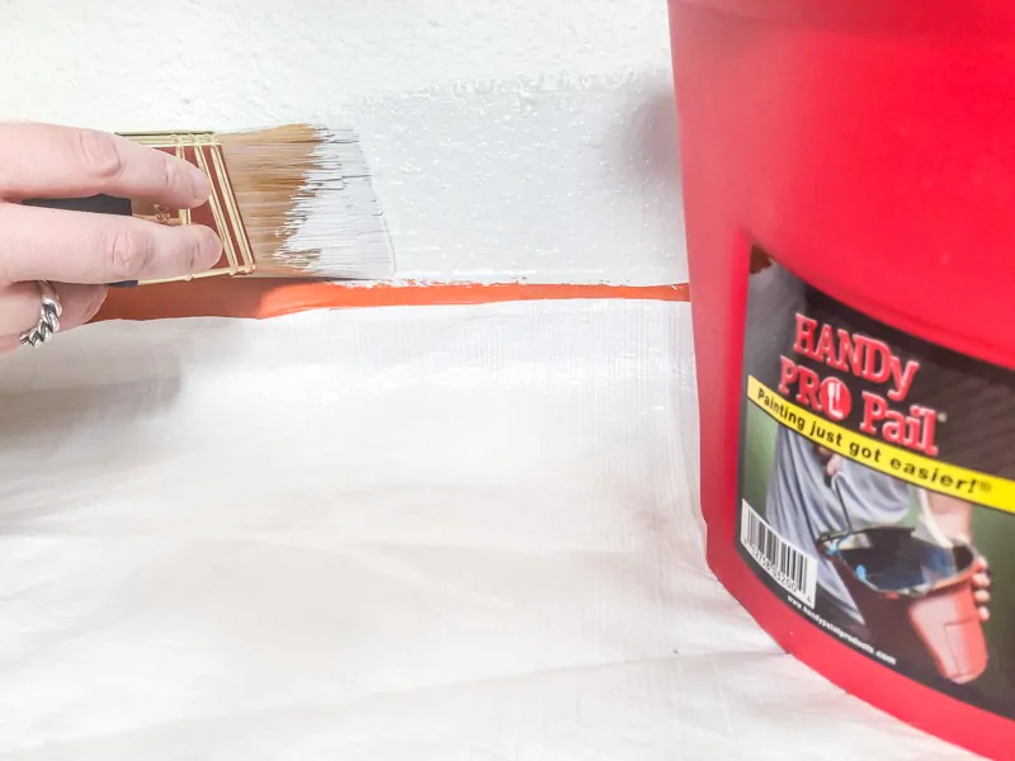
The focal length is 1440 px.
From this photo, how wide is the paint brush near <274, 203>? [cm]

6.1 centimeters

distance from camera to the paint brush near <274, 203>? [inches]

22.7 inches

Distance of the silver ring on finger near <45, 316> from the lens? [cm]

48.9 centimeters

